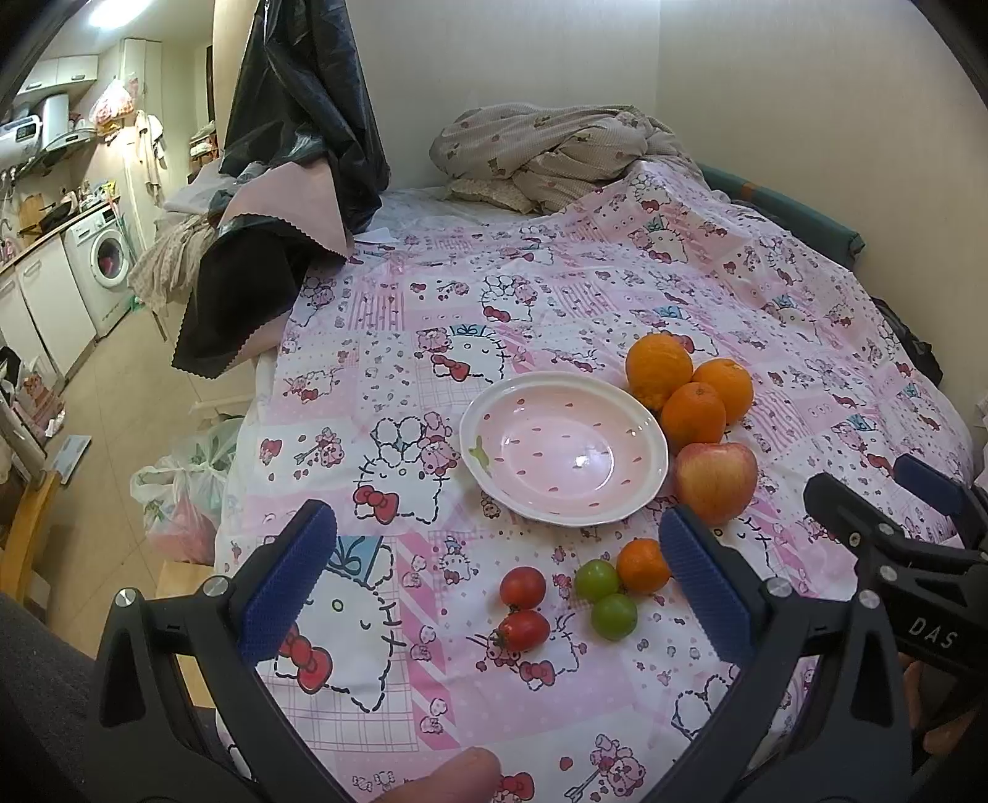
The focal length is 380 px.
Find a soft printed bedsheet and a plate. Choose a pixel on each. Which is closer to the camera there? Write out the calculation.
Soft printed bedsheet: at (389, 673), depth ~ 19.7 cm
Plate: at (560, 447), depth ~ 37.5 cm
Depths: 19.7 < 37.5
Answer: soft printed bedsheet
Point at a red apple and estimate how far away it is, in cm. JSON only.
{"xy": [715, 480], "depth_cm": 27.2}
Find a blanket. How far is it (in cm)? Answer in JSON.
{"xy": [523, 157], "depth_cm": 98.4}
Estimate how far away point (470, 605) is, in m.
0.24
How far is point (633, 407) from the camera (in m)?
0.39
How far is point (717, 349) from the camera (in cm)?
49.9
